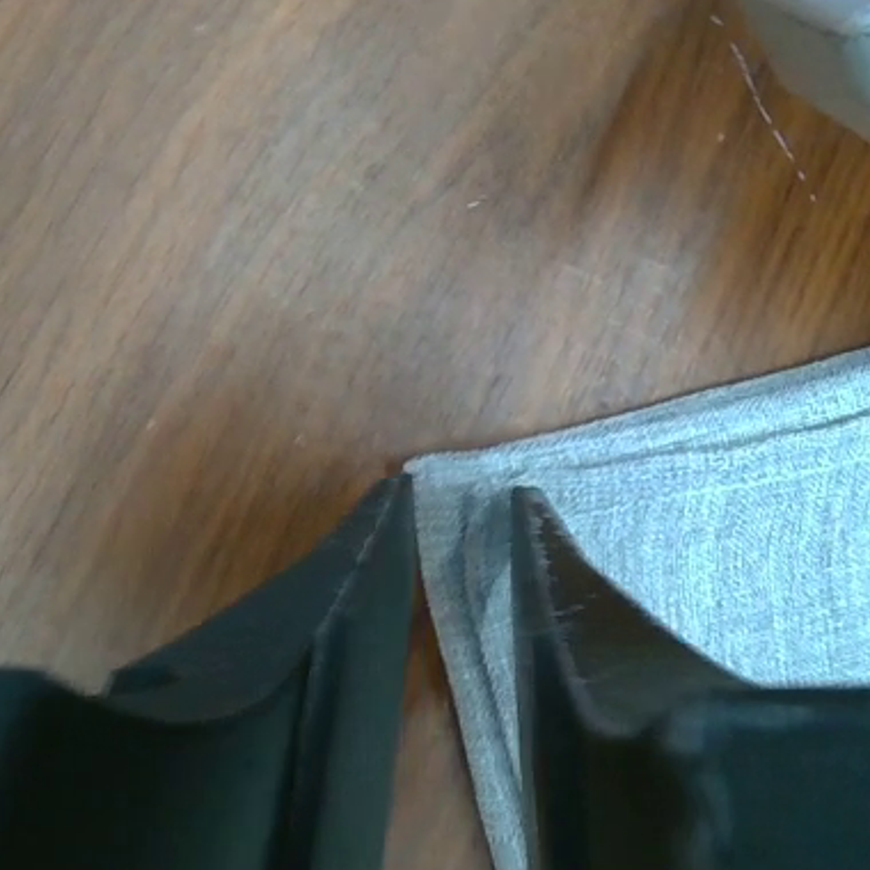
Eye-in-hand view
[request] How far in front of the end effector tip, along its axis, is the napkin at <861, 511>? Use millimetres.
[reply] 19 mm
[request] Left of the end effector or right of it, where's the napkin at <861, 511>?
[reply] right
